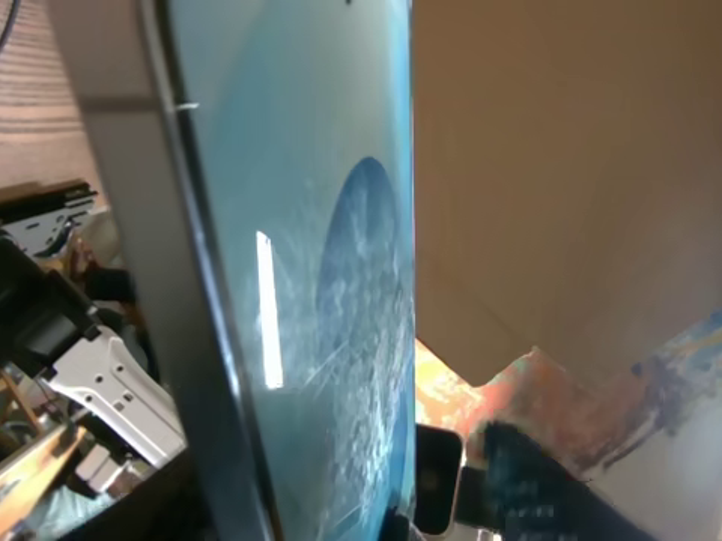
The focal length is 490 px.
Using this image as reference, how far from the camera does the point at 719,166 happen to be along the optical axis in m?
0.66

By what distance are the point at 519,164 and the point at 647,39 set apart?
230mm

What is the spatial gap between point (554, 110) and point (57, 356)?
691 millimetres

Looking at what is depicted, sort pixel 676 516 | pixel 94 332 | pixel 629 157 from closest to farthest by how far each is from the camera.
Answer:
pixel 94 332, pixel 629 157, pixel 676 516

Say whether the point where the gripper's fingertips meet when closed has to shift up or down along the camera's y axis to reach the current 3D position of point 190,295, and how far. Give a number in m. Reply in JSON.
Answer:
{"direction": "up", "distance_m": 0.031}

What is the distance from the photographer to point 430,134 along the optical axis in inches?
31.00

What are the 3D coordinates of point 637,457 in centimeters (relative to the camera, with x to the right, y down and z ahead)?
(104.6, 70.9, 180.0)

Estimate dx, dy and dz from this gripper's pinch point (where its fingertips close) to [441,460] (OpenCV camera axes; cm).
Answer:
(3.2, 4.6, 10.9)

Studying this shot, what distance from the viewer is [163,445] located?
1.446ft

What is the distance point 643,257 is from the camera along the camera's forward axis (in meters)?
0.74

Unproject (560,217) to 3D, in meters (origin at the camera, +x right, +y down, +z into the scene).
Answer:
(0.317, -0.085, 0.764)

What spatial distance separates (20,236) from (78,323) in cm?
13.1

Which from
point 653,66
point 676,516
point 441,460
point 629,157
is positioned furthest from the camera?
point 676,516

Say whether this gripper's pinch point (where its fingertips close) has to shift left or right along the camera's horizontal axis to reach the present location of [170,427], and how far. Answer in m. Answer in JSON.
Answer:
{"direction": "left", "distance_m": 0.175}

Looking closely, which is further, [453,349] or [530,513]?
[453,349]

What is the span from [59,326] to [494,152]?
0.62 meters

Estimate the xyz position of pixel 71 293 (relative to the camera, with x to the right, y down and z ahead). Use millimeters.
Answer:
(-270, 22, 459)

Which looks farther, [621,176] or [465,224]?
[465,224]

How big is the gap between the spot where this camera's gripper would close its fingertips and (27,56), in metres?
0.43

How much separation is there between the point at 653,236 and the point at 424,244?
35.9cm

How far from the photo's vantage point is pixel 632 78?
656 mm

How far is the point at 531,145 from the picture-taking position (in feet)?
2.42

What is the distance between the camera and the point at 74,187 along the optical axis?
56.1 centimetres

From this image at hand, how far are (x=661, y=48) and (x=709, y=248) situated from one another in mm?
294

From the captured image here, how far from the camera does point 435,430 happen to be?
21.1 centimetres

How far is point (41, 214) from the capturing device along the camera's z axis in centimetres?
50.6
